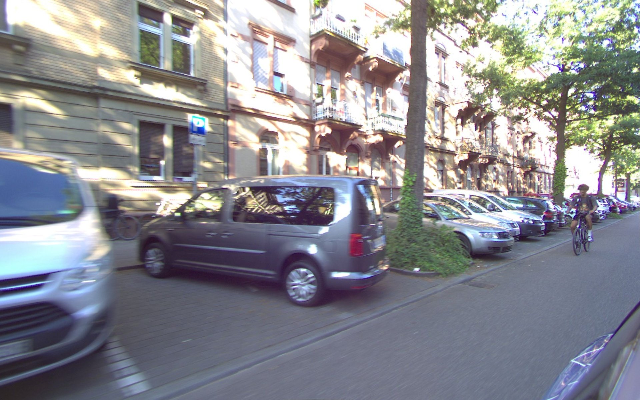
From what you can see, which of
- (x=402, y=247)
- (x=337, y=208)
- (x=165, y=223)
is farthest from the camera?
(x=402, y=247)

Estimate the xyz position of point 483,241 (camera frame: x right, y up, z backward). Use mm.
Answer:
(4043, -1056, -7997)

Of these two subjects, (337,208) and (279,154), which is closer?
(337,208)

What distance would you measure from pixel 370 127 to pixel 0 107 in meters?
14.1

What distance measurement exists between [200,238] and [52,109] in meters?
6.73

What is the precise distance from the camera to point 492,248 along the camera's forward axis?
26.1 ft

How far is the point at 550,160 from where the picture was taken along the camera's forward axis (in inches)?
1704

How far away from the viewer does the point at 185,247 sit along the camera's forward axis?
5583 mm

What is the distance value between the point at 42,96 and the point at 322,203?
8.59 metres

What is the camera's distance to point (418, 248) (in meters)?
6.91

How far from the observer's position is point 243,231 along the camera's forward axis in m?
5.07

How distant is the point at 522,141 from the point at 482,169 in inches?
436

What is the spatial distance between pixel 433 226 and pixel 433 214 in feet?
0.95

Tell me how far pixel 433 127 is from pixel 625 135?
18384 mm

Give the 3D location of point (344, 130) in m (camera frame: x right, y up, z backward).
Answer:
(1.38, 3.06, -16.07)

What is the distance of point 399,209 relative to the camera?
25.2 feet

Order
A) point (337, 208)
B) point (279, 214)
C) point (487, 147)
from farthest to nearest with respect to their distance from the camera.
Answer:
point (487, 147) → point (279, 214) → point (337, 208)

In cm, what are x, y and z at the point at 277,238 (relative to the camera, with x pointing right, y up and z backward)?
(-55, -60, -481)

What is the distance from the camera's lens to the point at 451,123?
24203 millimetres

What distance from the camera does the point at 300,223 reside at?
15.4 ft

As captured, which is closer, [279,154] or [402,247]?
[402,247]

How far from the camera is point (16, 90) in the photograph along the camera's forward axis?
27.2 ft

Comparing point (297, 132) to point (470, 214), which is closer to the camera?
point (470, 214)
